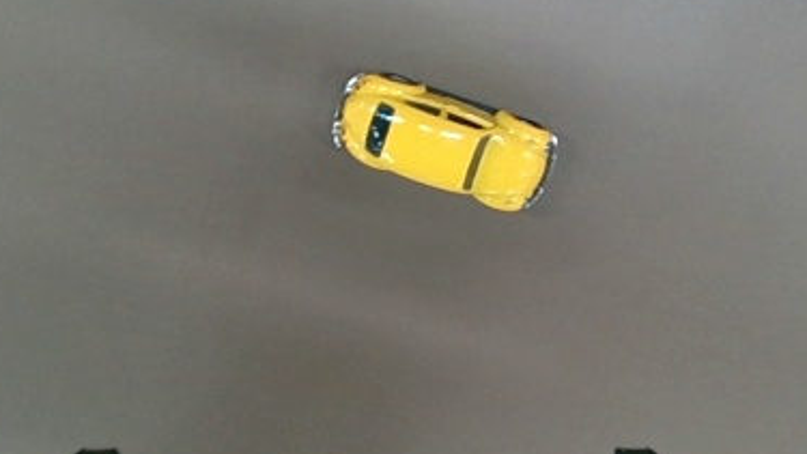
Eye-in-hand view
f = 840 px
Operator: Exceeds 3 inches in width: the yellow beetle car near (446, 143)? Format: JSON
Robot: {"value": false}
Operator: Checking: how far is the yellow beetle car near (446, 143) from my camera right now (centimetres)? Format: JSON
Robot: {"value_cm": 39.7}
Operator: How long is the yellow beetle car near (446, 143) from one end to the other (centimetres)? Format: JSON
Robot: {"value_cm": 11.0}
